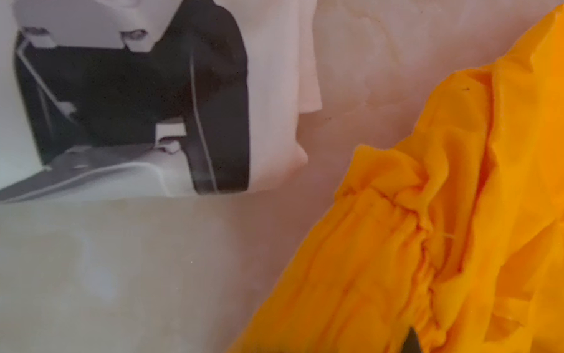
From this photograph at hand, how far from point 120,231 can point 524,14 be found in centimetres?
20.5

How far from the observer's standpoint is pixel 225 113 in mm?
143

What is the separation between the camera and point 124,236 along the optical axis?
18.0cm

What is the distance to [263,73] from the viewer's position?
0.478ft

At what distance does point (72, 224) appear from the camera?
0.579 ft

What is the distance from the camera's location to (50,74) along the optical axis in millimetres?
127

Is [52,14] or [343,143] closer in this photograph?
[52,14]

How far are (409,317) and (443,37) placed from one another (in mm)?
140

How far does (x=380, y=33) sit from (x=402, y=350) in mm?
133

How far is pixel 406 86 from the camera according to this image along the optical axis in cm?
18.6

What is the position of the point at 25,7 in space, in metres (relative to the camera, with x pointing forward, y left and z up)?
(0.121, 0.063, 0.041)

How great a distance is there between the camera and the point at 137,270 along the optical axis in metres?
0.184

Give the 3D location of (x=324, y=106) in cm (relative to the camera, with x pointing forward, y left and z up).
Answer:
(18.1, -1.9, 2.8)

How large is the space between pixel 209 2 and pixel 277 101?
0.121 feet

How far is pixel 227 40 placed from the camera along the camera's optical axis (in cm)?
13.9

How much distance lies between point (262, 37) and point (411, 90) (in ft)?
0.261

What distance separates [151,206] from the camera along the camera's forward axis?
18.0 cm

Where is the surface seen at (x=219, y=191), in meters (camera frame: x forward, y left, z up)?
(0.152, 0.019, -0.004)

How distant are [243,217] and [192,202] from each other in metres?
0.021
